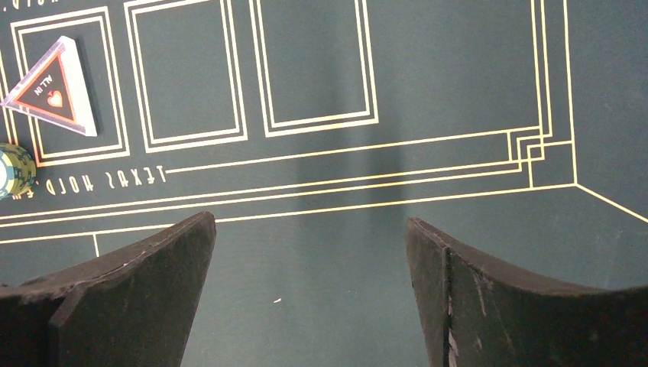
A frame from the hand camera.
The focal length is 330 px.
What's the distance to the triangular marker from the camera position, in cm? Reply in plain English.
About 23.4 centimeters.
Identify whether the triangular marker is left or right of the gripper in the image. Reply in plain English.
Easy: left.
